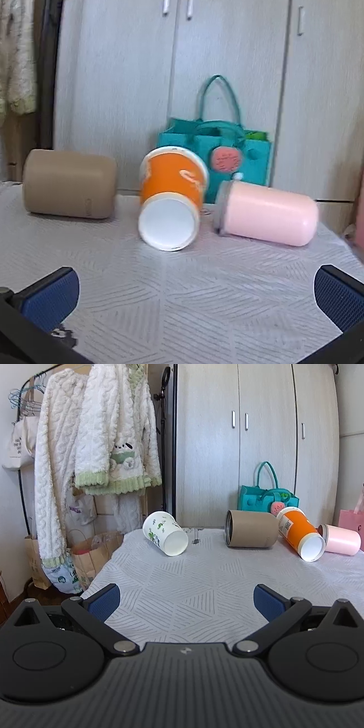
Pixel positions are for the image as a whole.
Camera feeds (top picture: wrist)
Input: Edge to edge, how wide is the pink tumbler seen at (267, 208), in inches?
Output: 2.4 in
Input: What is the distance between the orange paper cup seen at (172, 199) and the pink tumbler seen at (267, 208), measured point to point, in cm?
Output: 11.2 cm
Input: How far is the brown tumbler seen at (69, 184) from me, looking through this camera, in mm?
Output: 388 mm
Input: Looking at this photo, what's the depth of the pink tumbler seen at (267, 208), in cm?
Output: 40.0 cm
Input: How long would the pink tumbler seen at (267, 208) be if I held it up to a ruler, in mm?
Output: 115 mm
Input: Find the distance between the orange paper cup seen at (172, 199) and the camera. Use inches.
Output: 13.9 in
